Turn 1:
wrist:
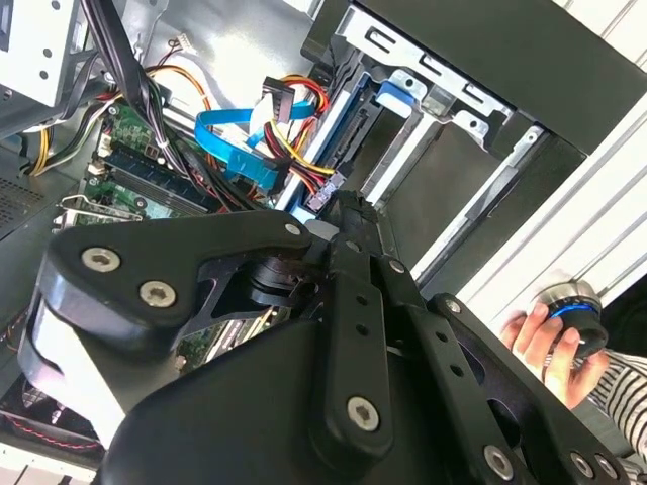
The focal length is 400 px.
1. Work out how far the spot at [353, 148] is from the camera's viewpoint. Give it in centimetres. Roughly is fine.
approximately 20 cm
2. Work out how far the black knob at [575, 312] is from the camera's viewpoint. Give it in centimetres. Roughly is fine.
approximately 40 cm
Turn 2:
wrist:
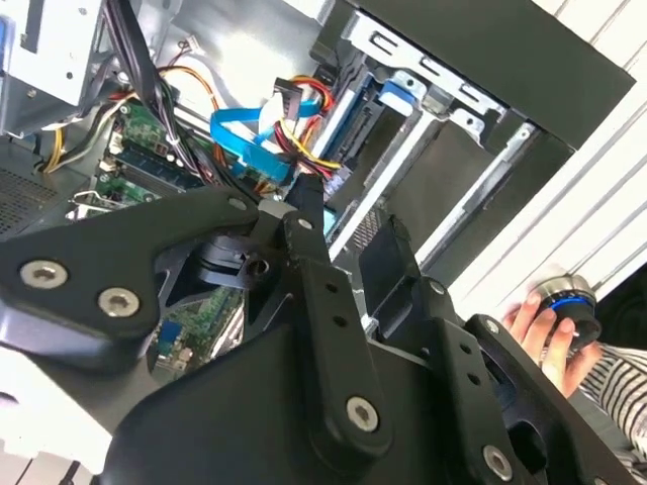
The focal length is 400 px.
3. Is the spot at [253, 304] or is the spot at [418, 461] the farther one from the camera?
the spot at [253, 304]
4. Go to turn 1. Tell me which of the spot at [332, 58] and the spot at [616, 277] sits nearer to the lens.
the spot at [332, 58]
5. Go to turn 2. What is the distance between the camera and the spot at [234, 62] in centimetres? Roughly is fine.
approximately 33 cm
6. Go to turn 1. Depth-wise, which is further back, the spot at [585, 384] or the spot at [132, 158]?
the spot at [585, 384]
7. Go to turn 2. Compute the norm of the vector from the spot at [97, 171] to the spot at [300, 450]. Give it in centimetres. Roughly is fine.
approximately 39 cm
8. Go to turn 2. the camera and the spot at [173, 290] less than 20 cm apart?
yes
